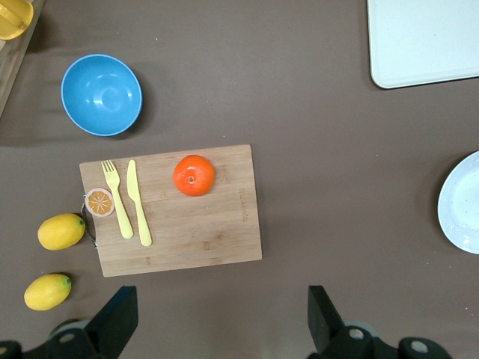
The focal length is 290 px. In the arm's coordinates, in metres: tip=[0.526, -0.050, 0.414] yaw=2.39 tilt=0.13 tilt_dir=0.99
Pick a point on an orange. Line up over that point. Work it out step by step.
Orange: pixel (193, 173)
Where the gripper would land: (231, 170)
Error right in the image ≈ -0.066 m
Error up in the image ≈ 0.005 m
Image right, in the arm's axes = (cos(yaw), sin(yaw)) = (cos(2.39), sin(2.39)) = (-0.731, 0.683)
Image up, in the arm's axes = (-sin(yaw), cos(yaw)) = (-0.683, -0.731)
Move = error right · image right + error up · image up = -0.066 · (-0.731, 0.683) + 0.005 · (-0.683, -0.731) = (0.045, -0.049) m
New position = tip + move = (0.526, -0.050) + (0.045, -0.049) = (0.571, -0.099) m
Length of the move = √(0.045² + (-0.049)²) = 0.067 m
Lined up before moving (within 0.02 m)? 0.067 ≥ 0.02, so no
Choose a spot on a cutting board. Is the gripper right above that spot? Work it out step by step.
Cutting board: pixel (212, 228)
Where the gripper would land: (231, 170)
Error right in the image ≈ -0.043 m
Error up in the image ≈ -0.117 m
Image right, in the arm's axes = (cos(yaw), sin(yaw)) = (cos(2.39), sin(2.39)) = (-0.731, 0.683)
Image up, in the arm's axes = (-sin(yaw), cos(yaw)) = (-0.683, -0.731)
Move = error right · image right + error up · image up = -0.043 · (-0.731, 0.683) + (-0.117) · (-0.683, -0.731) = (0.111, 0.056) m
New position = tip + move = (0.526, -0.050) + (0.111, 0.056) = (0.637, 0.006) m
Length of the move = √(0.111² + 0.056²) = 0.124 m
Lined up (within 0.02 m)? 0.124 ≥ 0.02, so no
